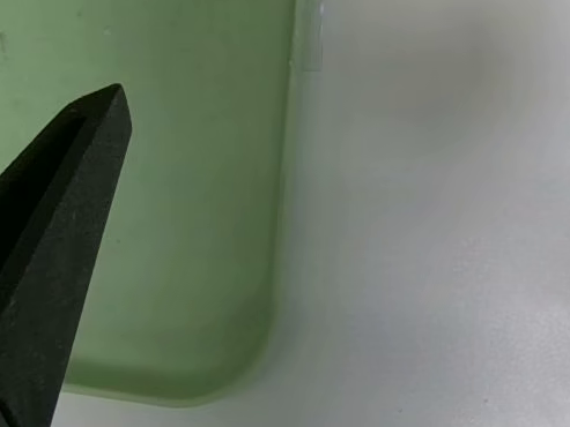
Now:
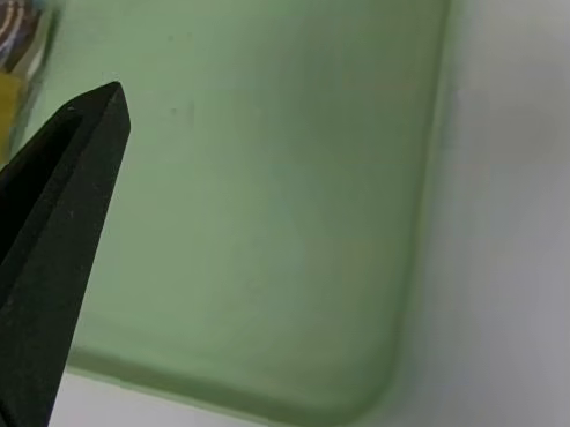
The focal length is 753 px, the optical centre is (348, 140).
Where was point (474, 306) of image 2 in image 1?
[347, 251]
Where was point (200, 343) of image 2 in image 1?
hidden
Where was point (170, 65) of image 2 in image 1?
out of view
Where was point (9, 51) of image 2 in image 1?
out of view
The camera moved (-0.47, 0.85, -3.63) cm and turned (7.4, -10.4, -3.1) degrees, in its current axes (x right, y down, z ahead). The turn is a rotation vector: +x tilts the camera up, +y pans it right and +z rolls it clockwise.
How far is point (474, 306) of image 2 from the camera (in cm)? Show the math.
Match in image 1: (347, 251)
Lens distortion: small
Corrected for the turn = (347, 251) rotated by (-7.4, 10.4, 3.1) degrees = (478, 359)
Disparity in y = 359 - 306 = 53 px
Pixels from centre = 359 - 140 = 219 px
Depth = (focal length × move down - pixels from centre × move ahead) / disparity = (753 × 0.85 - 219 × (-3.63)) / 53 = (640.05 - (-794.97)) / 53 = 1435.02 / 53 = 27.1 cm
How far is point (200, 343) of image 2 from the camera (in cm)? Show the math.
Match in image 1: hidden, so can't triangulate
Depth by eye ≈ 30.2 cm
